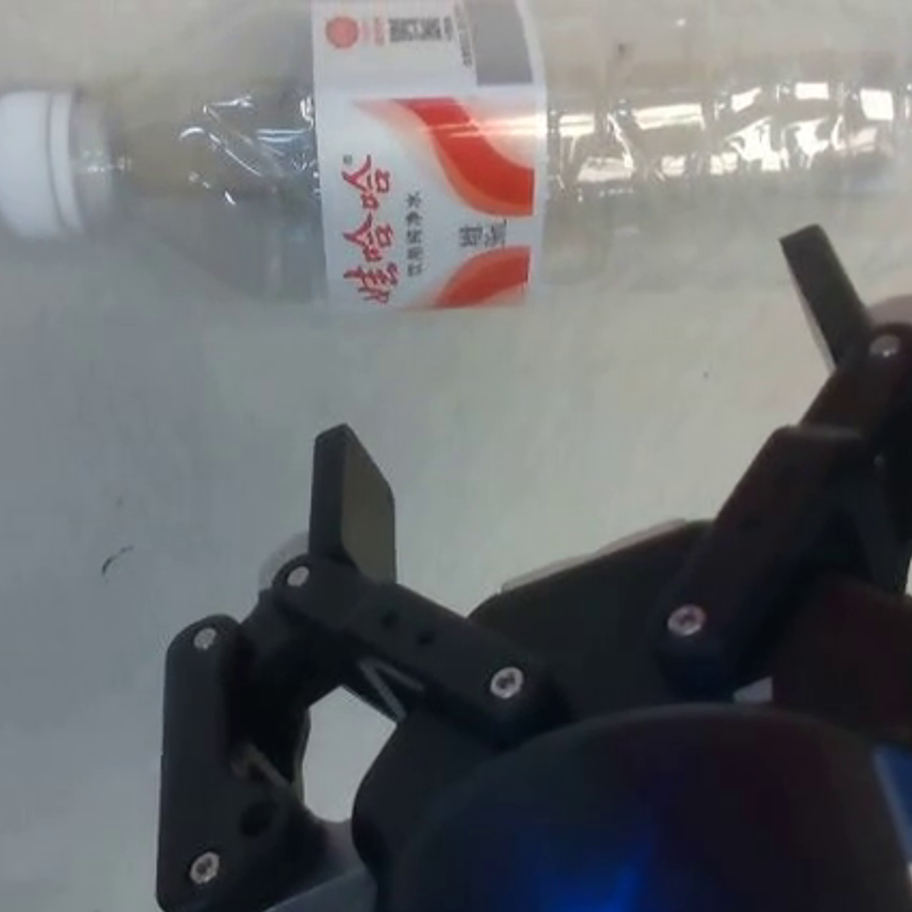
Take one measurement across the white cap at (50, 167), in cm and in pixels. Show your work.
Real span ≈ 3.1 cm
Edges: (50, 93), (50, 237)
Span in pixels = 237 - 93 = 144 px
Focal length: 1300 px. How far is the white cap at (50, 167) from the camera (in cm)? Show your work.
Depth = focal length × real span / span in pixels = 1300 × 3.1 / 144 = 28.0 cm
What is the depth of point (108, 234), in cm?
35.0
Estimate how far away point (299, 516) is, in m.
0.42
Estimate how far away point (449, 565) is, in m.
0.44
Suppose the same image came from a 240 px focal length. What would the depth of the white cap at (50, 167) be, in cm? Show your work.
Depth = focal length × real span / span in pixels = 240 × 3.1 / 144 = 5.2 cm
